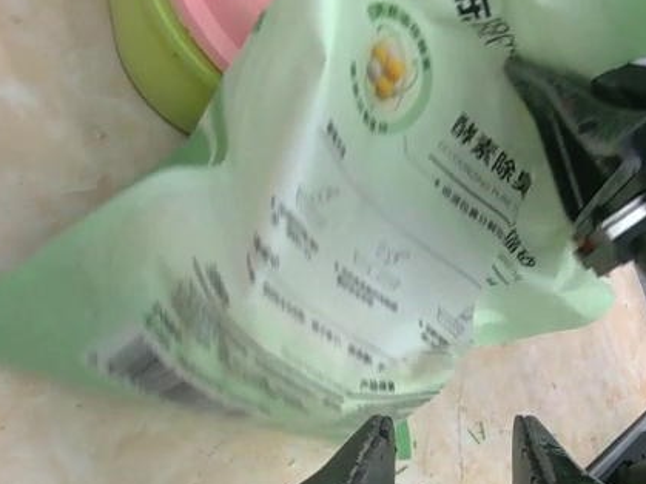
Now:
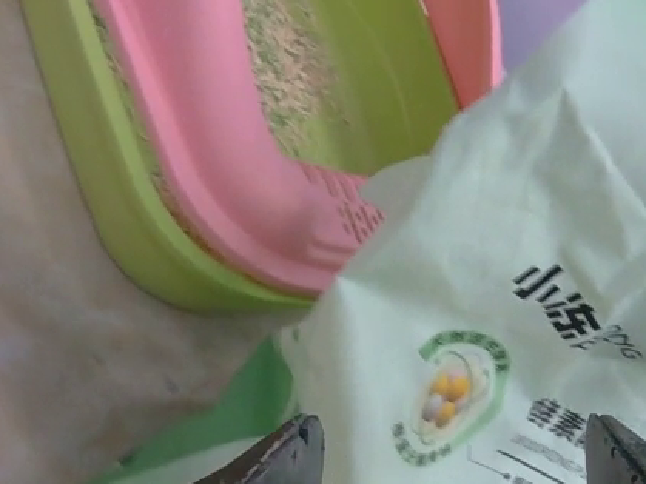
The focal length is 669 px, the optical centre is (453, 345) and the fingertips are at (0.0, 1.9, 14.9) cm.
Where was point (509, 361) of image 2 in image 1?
[430, 58]
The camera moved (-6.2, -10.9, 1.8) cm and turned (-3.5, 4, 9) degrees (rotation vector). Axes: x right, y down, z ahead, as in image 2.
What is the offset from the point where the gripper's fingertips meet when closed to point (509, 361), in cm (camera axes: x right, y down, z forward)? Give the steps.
Match in image 1: (430, 58)
Lens distortion: small
With the camera's turn undone = (430, 58) rotated by (3.5, -4, -9) degrees = (332, 17)
Shift in y = 17 - 361 = -344 px
Pixels from centre = 17 - 345 = -328 px
Depth = (focal length * move down - pixels from centre * move ahead) / shift = (669 * (-10.9) - (-328) * 1.8) / (-344) = (-7292.1 - (-590.4)) / (-344) = -6701.7 / (-344) = 19.5 cm
Right of the camera = (x - centre x) * depth / focal length = (509 - 453) * 19.5 / 669 = 1.6 cm
Down from the camera = (y - centre y) * depth / focal length = (361 - 345) * 19.5 / 669 = 0.5 cm
Offset = (right, down, depth) - fingertips = (1.6, 0.5, 19.5) - (0.0, 1.9, 14.9) = (1.6, -1.4, 4.6) cm
Between the fingers? no
